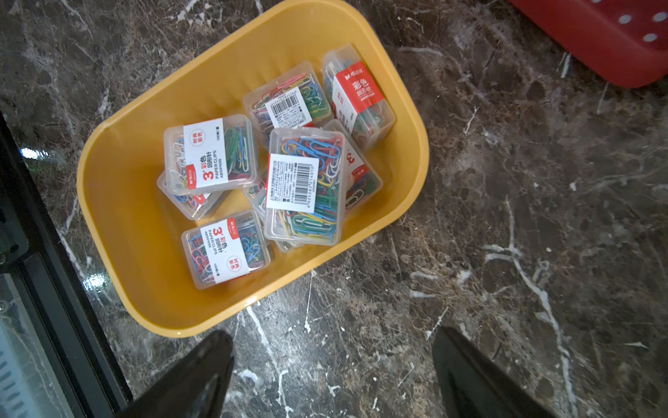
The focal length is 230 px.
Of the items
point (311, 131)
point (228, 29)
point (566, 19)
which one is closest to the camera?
point (311, 131)

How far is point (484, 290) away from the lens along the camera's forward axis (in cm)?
21.2

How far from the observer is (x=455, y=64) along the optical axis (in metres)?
0.22

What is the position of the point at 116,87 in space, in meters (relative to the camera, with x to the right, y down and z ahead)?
(-0.231, -0.119, 0.248)

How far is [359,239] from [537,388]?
0.696ft

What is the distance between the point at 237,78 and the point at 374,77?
0.11 meters

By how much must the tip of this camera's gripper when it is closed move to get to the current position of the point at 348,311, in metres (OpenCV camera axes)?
(0.014, 0.041, 0.126)

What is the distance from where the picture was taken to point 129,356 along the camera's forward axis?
241mm

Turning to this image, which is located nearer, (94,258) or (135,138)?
(135,138)

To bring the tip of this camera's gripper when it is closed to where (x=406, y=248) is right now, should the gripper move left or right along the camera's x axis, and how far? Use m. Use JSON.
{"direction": "right", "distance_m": 0.068}

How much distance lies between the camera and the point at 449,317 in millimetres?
213

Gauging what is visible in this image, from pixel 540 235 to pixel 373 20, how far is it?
0.796 ft

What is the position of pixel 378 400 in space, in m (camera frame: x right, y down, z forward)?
(0.042, 0.167, 0.217)

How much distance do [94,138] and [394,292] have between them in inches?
10.60

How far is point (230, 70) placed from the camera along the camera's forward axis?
0.18 metres

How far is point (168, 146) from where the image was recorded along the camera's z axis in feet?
0.60

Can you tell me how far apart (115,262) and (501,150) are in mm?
330

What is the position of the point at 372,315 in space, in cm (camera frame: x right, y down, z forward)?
(3.7, 9.4, 21.9)

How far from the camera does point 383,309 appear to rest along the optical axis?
21.9 centimetres

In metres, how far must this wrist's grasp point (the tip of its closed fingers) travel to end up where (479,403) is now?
0.05

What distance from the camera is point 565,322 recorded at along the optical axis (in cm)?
20.5

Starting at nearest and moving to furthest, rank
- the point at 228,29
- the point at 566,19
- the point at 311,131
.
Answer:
1. the point at 311,131
2. the point at 566,19
3. the point at 228,29

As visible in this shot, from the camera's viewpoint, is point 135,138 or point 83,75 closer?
point 135,138

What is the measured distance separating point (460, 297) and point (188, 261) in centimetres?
24.7

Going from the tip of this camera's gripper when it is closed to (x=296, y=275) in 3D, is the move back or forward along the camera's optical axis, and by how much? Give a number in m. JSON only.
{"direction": "forward", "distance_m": 0.065}

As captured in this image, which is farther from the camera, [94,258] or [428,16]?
[94,258]

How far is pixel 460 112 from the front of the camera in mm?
217
